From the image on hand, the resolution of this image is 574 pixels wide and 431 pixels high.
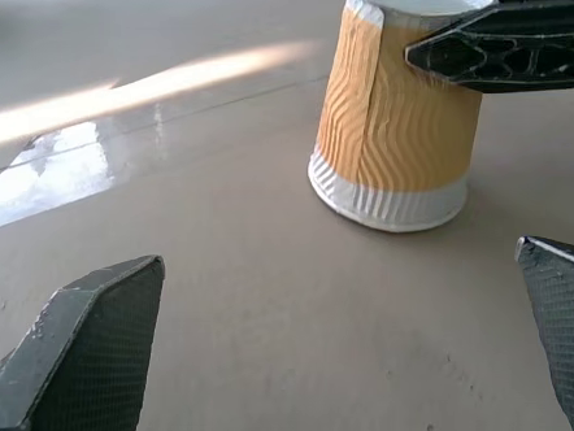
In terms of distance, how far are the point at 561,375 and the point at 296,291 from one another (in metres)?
0.115

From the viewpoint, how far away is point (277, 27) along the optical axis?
14.83 inches

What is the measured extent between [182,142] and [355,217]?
103 mm

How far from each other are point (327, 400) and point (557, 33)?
139mm

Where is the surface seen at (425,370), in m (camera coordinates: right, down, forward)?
(0.046, 0.051, 0.166)

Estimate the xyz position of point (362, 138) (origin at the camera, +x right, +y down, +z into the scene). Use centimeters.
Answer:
(3.1, -3.1, 20.9)

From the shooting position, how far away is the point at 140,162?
251 millimetres

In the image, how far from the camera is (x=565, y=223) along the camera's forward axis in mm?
219

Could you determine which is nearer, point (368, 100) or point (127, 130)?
point (368, 100)

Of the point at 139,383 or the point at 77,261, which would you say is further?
the point at 77,261

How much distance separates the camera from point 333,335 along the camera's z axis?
17.6 cm

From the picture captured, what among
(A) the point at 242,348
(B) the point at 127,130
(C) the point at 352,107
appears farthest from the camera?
(B) the point at 127,130

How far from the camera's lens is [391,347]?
0.172 metres

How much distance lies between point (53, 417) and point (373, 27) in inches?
6.58

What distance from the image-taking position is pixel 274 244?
0.209 meters

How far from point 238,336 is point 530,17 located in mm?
143

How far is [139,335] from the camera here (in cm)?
8.7

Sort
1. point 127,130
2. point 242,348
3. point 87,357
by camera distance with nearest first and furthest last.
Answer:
point 87,357 → point 242,348 → point 127,130

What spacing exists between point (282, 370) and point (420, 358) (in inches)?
1.82

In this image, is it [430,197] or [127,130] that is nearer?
[430,197]

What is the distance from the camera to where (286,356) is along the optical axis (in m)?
0.169

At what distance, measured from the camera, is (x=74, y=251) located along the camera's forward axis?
0.676 ft

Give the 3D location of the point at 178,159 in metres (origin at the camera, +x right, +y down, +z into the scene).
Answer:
(-0.053, -0.028, 0.255)
